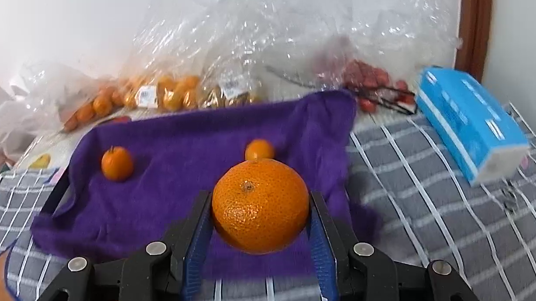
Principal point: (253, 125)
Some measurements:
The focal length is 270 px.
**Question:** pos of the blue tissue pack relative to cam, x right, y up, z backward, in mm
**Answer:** (219, -8, -194)

